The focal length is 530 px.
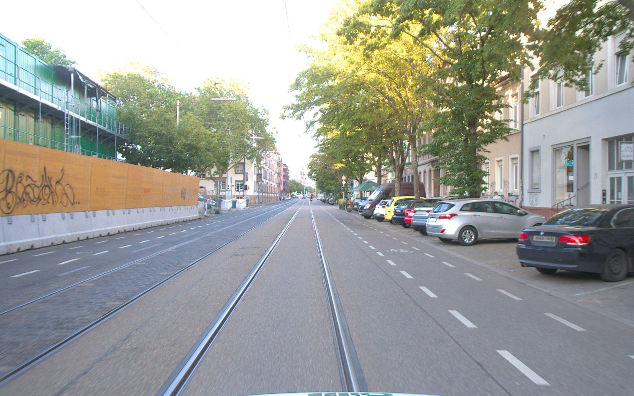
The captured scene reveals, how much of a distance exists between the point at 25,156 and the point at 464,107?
14731 millimetres

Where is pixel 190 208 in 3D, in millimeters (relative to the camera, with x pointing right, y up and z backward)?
(-9297, -916, -37726)

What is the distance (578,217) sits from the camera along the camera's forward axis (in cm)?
1053

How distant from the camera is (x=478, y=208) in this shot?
19.2 m

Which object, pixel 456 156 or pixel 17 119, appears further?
pixel 17 119

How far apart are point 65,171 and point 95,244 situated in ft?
8.47

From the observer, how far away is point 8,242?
14662 millimetres

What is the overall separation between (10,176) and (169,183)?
673 inches

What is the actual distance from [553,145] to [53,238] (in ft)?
67.0

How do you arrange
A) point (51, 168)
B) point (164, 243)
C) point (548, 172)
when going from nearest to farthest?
point (51, 168) → point (164, 243) → point (548, 172)

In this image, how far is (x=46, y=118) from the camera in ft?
97.0

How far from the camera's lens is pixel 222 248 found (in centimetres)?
1622

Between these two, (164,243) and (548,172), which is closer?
(164,243)

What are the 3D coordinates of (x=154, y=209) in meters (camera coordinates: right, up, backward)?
(-9.05, -0.76, -28.81)

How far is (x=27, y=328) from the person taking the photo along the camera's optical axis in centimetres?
648

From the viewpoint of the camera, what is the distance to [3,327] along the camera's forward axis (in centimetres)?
648

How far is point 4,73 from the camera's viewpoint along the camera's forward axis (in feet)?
82.9

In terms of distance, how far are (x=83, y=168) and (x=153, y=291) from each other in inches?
495

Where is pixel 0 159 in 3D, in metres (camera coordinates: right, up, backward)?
(-8.62, 0.91, -14.27)

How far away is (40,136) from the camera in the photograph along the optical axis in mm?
29691

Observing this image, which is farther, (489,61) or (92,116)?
(92,116)

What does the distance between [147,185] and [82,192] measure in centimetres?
764

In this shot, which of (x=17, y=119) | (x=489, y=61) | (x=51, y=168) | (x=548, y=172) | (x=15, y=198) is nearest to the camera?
(x=489, y=61)
